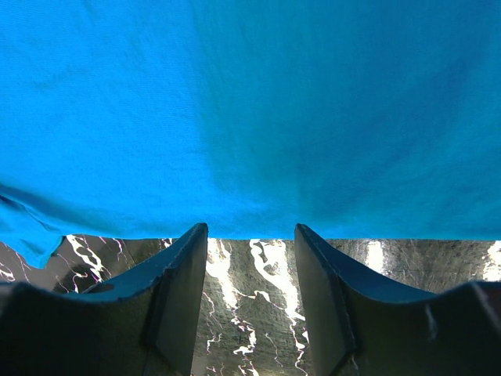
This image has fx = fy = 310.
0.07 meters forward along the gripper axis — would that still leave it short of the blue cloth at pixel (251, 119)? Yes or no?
no
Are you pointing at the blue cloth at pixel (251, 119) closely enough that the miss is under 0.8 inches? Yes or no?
no
